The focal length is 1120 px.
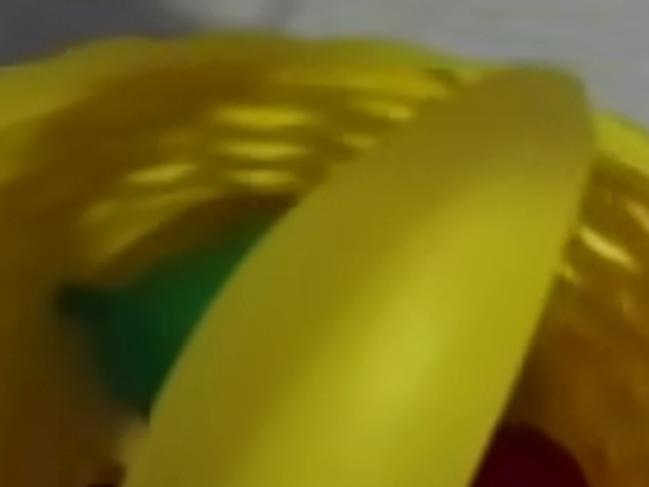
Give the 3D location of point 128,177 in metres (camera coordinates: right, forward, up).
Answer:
(-0.040, 0.228, 0.014)

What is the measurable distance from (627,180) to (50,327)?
0.144m

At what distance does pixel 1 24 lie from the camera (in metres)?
0.299

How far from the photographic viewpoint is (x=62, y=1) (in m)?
0.301

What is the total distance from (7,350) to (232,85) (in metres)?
0.099

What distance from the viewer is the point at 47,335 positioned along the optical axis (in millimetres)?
269

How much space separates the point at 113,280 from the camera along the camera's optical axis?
10.48 inches

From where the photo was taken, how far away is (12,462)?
0.876 feet

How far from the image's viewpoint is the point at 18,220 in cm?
22.5

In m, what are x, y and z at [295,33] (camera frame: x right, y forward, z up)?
(-0.007, 0.303, 0.058)

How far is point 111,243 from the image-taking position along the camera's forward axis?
0.847 feet

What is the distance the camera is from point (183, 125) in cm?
21.0

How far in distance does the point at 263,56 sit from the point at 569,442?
13.3 centimetres

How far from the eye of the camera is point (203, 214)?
254mm

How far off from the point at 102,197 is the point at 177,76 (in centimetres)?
5.3

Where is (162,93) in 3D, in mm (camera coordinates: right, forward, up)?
(-29, 197, 27)
